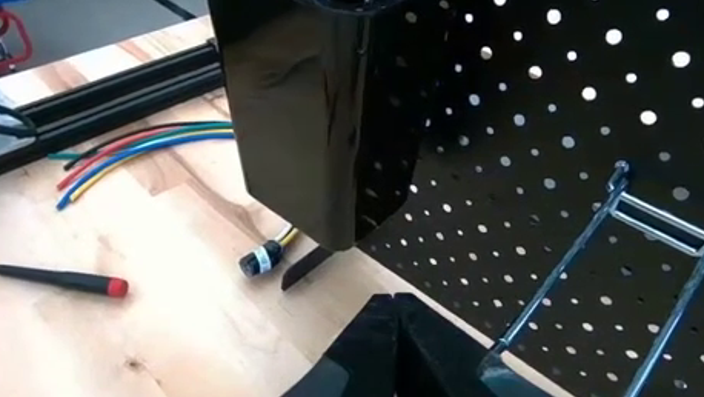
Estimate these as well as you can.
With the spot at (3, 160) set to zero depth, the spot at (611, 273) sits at -21.7 cm.
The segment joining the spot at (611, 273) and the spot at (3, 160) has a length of 52.0 cm.
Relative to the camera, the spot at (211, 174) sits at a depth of 49.0 cm.
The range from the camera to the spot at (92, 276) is 37.5 cm.
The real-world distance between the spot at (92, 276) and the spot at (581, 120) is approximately 35.1 cm.
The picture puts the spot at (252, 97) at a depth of 22.9 cm.
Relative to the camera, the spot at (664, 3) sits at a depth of 18.2 cm.
